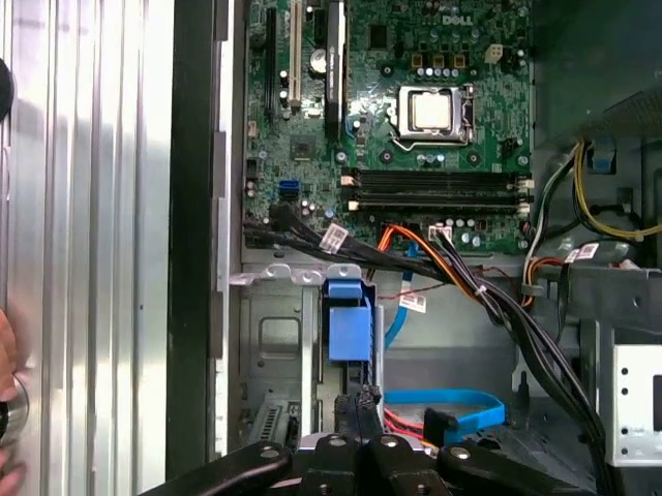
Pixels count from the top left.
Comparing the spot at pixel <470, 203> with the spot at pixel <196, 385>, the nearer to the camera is the spot at pixel <196, 385>.
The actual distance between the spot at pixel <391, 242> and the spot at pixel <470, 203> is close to 0.073 m.
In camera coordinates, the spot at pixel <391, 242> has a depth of 0.344 m.
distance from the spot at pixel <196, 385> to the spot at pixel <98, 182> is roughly 0.259 m
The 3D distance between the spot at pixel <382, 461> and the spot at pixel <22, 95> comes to 0.431 m.
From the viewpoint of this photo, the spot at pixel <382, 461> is 0.106 m away.
